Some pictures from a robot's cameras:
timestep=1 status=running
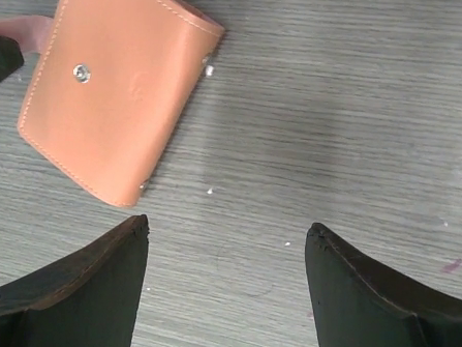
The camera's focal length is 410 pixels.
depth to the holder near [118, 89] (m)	0.19
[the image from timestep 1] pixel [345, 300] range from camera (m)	0.10
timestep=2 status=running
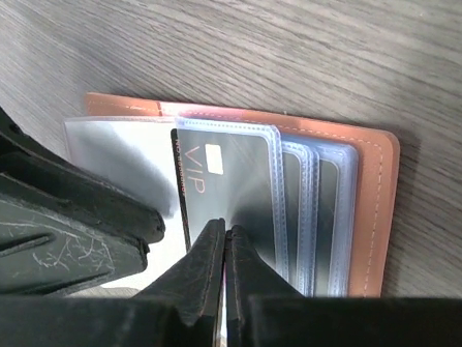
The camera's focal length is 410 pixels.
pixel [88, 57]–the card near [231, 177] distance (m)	0.11
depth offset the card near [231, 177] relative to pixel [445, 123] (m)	0.05
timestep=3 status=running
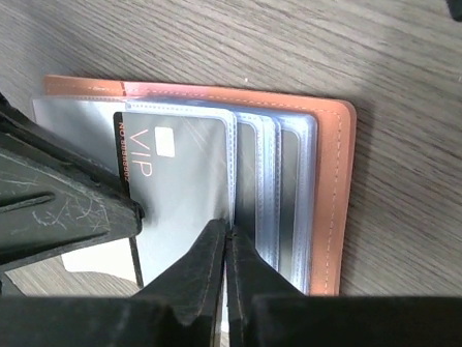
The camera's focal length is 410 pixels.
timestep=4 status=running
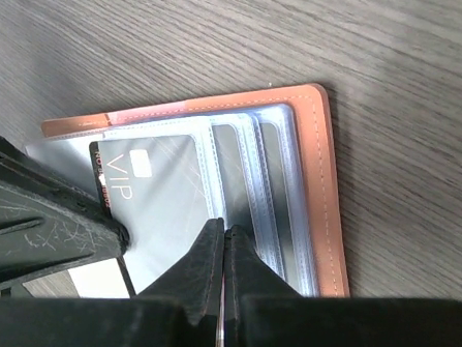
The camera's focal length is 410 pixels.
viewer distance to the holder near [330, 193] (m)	0.13
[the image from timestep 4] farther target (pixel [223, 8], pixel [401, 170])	pixel [223, 8]
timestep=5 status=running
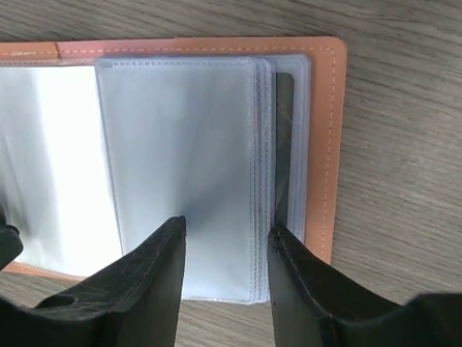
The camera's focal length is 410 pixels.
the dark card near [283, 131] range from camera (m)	0.14
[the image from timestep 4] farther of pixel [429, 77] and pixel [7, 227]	pixel [7, 227]
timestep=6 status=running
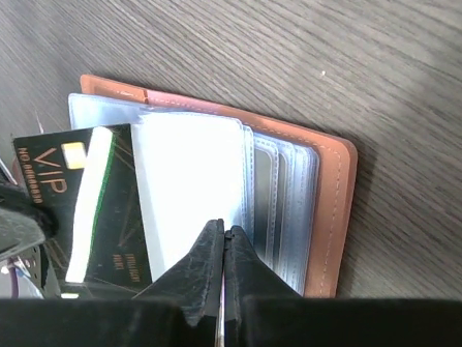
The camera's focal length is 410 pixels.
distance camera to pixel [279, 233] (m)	0.14
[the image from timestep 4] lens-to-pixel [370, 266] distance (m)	0.14
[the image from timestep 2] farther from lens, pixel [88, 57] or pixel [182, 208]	pixel [88, 57]
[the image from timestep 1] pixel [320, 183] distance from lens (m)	0.20
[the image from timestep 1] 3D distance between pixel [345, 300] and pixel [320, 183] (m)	0.11
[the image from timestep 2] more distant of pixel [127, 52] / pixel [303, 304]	pixel [127, 52]
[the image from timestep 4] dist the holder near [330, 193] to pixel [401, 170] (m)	0.02
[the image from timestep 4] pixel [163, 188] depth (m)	0.16
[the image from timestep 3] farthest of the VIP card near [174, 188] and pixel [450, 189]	VIP card near [174, 188]
